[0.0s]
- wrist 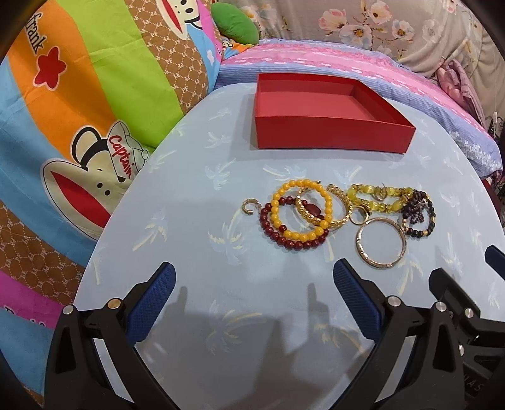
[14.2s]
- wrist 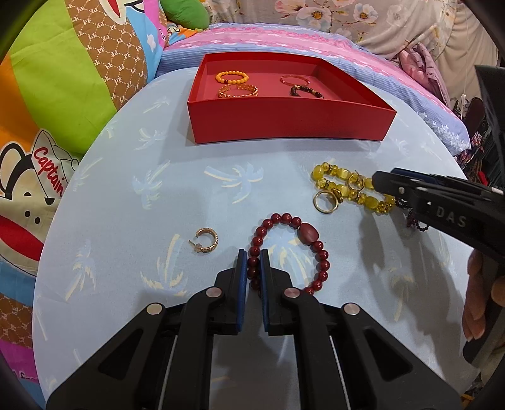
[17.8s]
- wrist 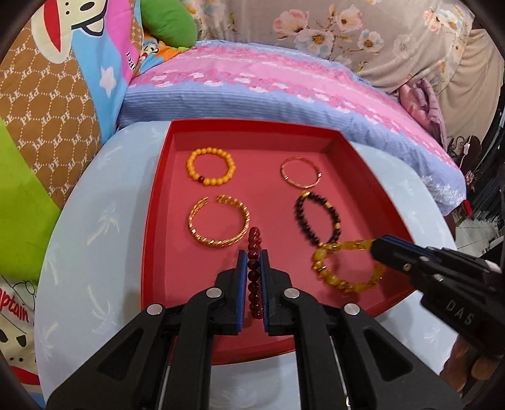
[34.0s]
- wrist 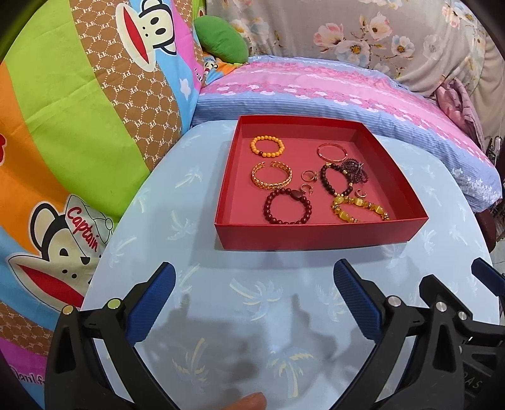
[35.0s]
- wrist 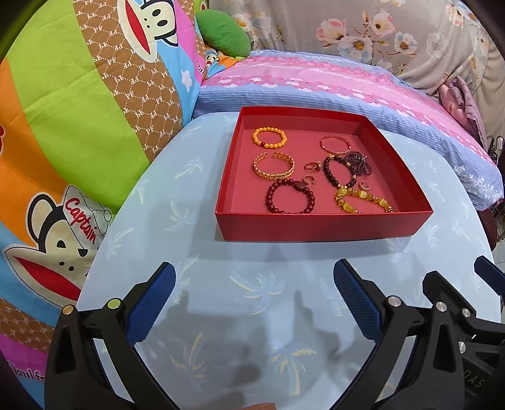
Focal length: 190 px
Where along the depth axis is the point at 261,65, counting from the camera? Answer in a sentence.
Looking through the camera, the point at 261,65 is about 61.3 cm away.

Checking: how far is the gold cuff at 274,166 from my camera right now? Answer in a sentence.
The scene depth at the gold cuff at 274,166 is 27.8 cm.

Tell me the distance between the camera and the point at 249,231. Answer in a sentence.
The distance between the camera and the point at 249,231 comes out to 18.3 cm.

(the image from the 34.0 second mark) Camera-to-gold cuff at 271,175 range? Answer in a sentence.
Measured from the camera, the gold cuff at 271,175 is 28.6 cm away.

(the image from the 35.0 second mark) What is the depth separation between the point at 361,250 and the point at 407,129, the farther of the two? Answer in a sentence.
The point at 407,129 is farther from the camera than the point at 361,250 by 18.0 cm.

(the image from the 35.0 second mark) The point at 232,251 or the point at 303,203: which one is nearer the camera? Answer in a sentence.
Between the point at 232,251 and the point at 303,203, the lens is nearest to the point at 232,251.

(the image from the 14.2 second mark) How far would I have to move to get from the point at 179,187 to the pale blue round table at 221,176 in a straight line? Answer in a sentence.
Measured in 3D, the distance from the point at 179,187 to the pale blue round table at 221,176 is 3.8 cm.

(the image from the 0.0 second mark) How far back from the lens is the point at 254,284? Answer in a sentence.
The camera is separated from the point at 254,284 by 15.1 cm.

